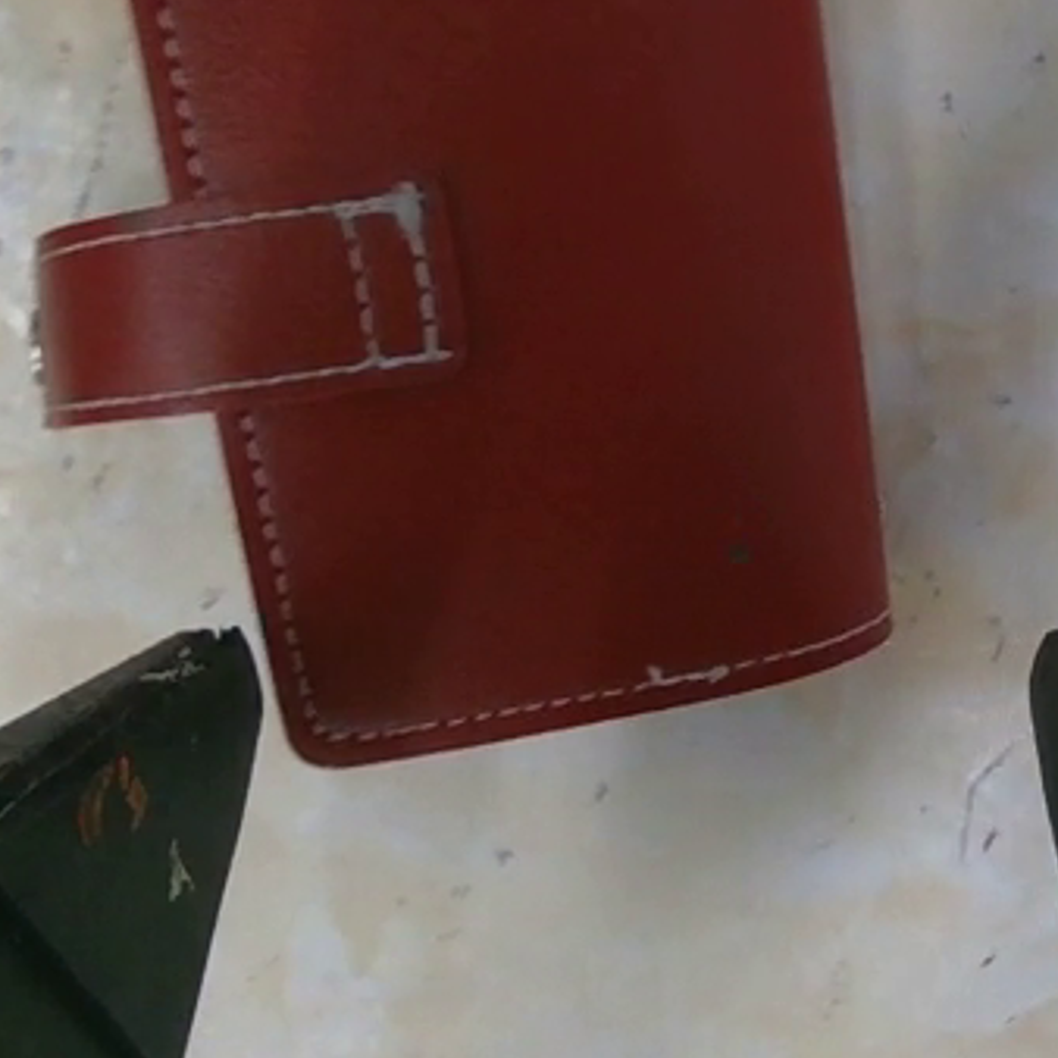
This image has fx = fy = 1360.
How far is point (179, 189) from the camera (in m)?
0.14
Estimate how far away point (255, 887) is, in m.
0.20
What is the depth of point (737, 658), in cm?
15.4
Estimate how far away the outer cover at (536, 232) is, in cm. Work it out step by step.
Actual span: about 8.6 cm
Endpoints: (43, 291), (839, 197)
Span in pixels = sqrt((839 - 43)^2 + (291 - 197)^2) = 802 px
Depth = focal length * actual span / span in pixels = 1360 * 8.6 / 802 = 14.6 cm
